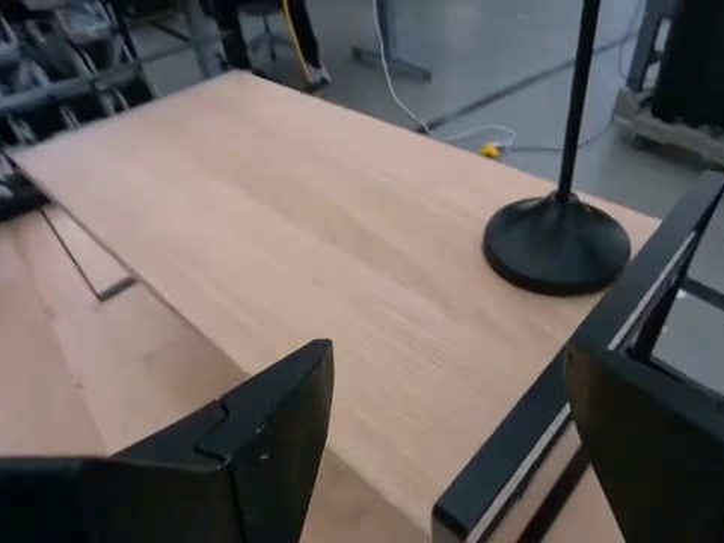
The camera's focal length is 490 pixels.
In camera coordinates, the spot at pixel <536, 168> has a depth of 82 inches.
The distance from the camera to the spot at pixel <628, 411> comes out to 3 inches.
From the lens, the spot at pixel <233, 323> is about 9 inches away.
